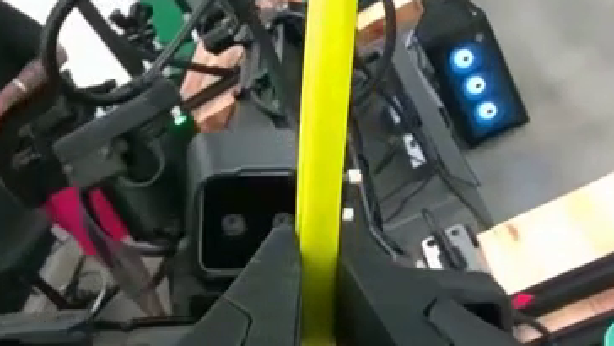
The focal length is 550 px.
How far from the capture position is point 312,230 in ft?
0.304

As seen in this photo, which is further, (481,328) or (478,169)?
(478,169)

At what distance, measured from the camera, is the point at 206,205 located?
0.201 metres

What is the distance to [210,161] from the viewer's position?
0.203 metres

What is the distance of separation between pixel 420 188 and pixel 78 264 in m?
2.269

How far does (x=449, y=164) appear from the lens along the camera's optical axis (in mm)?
1678

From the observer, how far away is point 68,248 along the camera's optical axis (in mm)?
3469

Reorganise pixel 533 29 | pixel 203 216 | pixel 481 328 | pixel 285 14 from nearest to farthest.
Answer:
pixel 481 328
pixel 203 216
pixel 285 14
pixel 533 29

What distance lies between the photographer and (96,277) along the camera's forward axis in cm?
286.0

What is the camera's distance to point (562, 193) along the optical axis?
69.47 inches

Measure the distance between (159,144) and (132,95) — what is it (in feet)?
0.087

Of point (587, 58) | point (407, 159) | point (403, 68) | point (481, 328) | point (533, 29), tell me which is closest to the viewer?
point (481, 328)

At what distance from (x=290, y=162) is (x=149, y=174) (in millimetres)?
77

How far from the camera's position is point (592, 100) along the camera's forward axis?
204.6cm

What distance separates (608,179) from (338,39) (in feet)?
1.972

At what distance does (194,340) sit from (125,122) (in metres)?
0.199

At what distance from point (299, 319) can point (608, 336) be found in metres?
0.398

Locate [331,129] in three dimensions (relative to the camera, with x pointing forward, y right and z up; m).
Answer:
(0.088, 0.004, 0.007)

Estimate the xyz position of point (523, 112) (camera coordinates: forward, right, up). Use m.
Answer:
(2.078, 0.796, 0.225)

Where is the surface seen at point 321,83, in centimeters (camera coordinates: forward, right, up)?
(8.6, 0.2, 1.4)

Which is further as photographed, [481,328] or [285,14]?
[285,14]

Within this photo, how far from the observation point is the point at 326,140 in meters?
0.089

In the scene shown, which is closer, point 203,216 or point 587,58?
point 203,216
